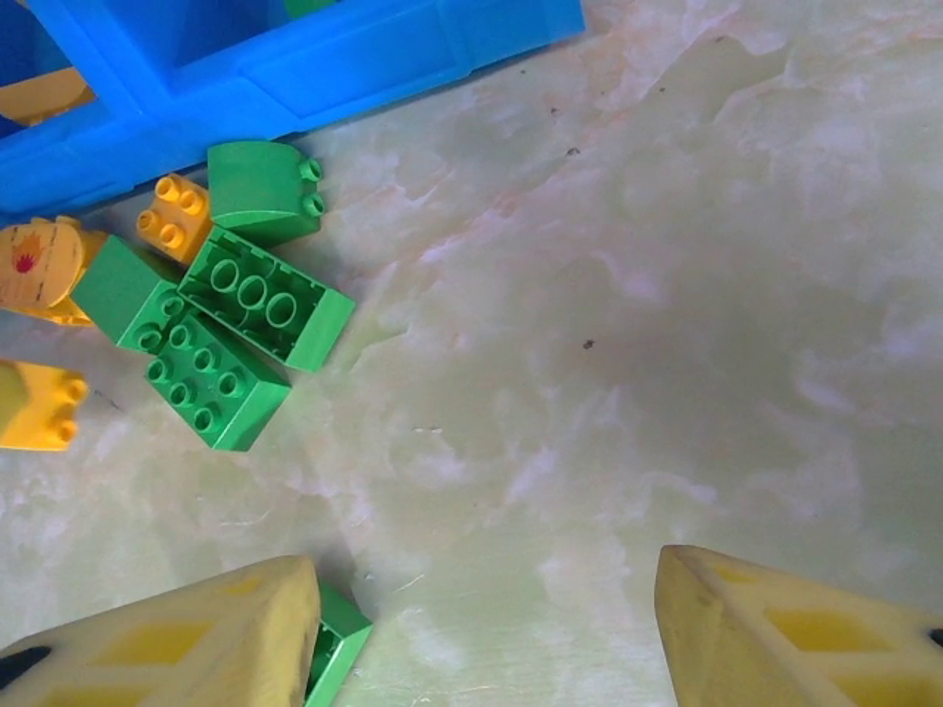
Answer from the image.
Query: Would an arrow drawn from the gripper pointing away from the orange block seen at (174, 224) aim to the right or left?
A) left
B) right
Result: B)
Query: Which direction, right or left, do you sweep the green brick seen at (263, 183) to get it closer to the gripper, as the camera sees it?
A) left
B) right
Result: B)
